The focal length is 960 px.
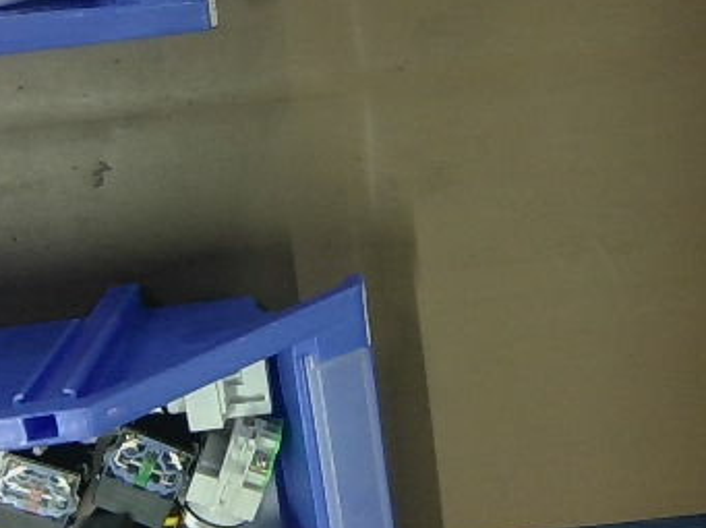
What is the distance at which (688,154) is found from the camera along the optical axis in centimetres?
43.6

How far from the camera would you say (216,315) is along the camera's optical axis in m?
0.425

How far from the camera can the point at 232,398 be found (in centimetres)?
40.9

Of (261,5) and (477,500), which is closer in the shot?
(261,5)

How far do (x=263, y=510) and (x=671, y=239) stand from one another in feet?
0.746

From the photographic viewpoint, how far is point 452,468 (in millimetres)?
478

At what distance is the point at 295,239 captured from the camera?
0.441m

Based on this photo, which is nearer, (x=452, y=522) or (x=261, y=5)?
(x=261, y=5)

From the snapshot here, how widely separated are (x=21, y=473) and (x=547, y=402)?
241 millimetres

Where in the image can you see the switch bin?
(203,340)

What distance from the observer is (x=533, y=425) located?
18.61 inches

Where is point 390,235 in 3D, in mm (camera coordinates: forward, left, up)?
(442, -17, 14)

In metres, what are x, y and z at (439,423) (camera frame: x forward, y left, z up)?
(0.471, -0.042, -0.077)

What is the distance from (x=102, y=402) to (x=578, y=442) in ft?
0.828

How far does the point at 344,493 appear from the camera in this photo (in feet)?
1.292

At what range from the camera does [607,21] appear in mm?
418

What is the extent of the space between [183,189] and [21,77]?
8.5 centimetres
